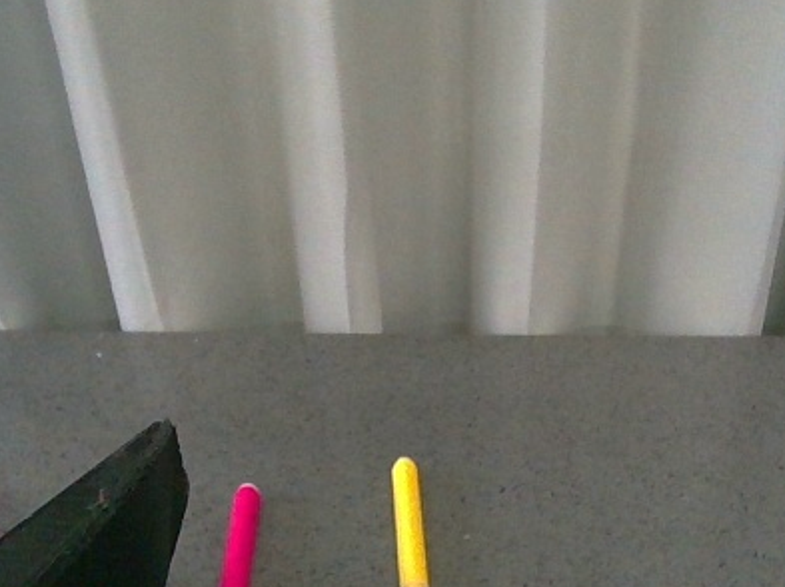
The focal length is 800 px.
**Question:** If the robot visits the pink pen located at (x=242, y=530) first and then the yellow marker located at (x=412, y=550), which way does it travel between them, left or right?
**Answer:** right

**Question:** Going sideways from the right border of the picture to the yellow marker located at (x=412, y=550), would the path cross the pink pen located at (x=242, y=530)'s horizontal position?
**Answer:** no

